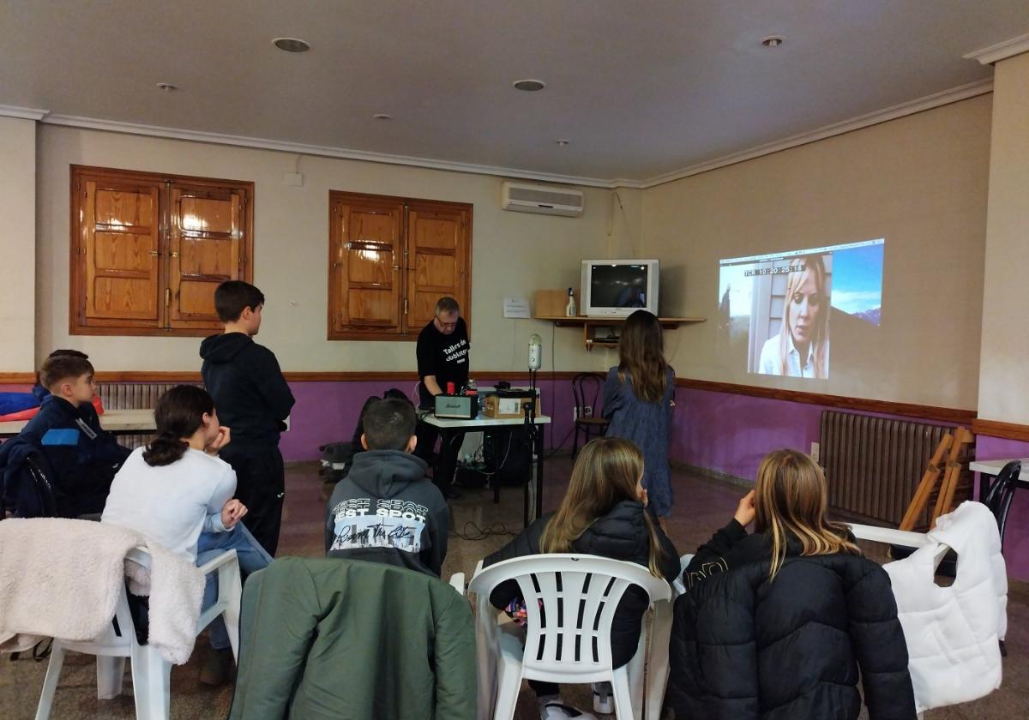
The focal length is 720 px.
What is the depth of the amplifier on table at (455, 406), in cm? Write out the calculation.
Edges: (434, 406), (478, 407)
Real size ≈ 26.7 cm
Size in the image = √((478 − 434)² + (407 − 406)²) = 44 px
Distance = focal length × real size ÷ size in the image = 720 × 26.7 ÷ 44 = 436.9 cm
